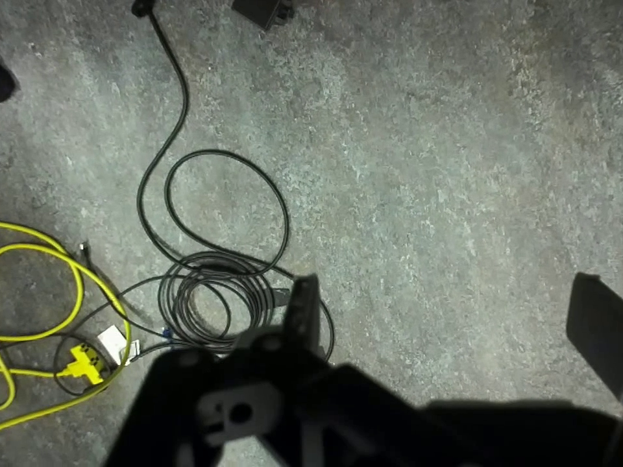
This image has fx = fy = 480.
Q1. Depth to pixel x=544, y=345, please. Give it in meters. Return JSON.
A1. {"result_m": 0.941}

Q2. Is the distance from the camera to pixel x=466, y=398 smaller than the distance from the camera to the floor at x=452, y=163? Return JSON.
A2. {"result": false}

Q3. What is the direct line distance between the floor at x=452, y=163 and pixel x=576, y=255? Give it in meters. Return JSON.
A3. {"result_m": 0.297}

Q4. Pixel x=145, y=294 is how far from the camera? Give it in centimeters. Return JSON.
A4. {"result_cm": 112.4}

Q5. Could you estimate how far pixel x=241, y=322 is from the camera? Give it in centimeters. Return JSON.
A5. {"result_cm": 109.0}

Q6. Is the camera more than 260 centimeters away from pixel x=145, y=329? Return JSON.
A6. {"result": false}

